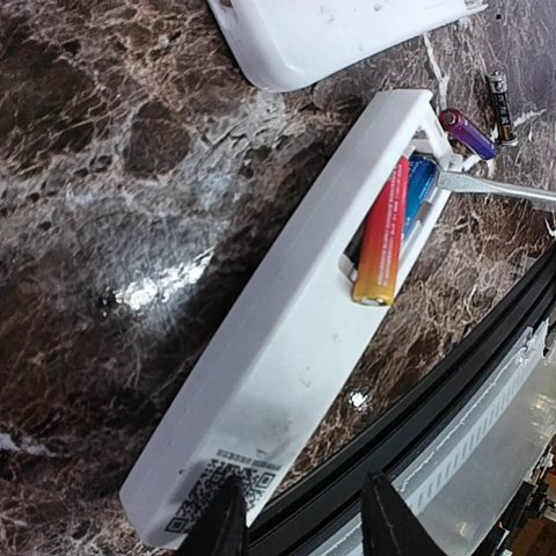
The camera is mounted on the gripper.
So that the arms' paths don't cross, which object should the right-hand arm in the image handle, the red-orange battery at 381,243 or the black battery at 497,80?
The black battery
Taking horizontal pixel position as a number rising toward the right, does the red-orange battery at 381,243 score lower than the black battery at 497,80?
Yes
Which would a tape measure from the camera show a smaller reading for, the red-orange battery at 381,243 or the purple-blue battery at 456,124?
The red-orange battery
Hit the purple-blue battery at 456,124 from its left side, as seen in the image: would it move toward the picture's middle?
No
